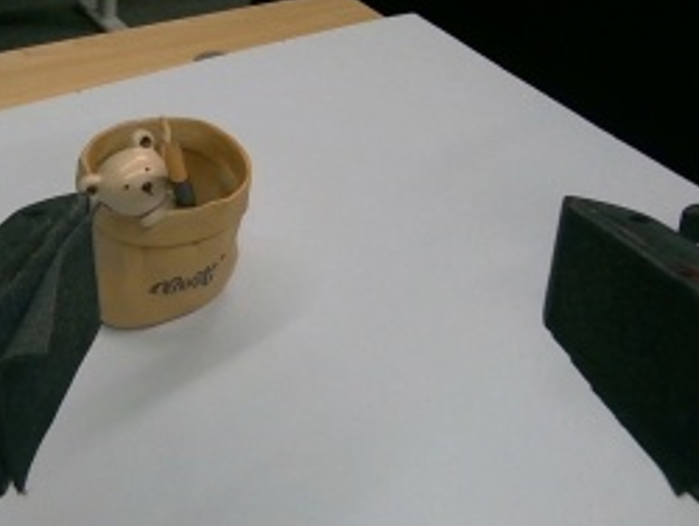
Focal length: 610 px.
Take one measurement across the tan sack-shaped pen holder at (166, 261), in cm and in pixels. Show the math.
Actual span ~ 9.6 cm
Opposite edges: (153, 120), (189, 312)
Span in the image = sqrt((189 - 153)**2 + (312 - 120)**2) = 195 px
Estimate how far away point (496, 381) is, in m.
0.319
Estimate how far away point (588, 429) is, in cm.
30.9
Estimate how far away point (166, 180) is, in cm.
23.9
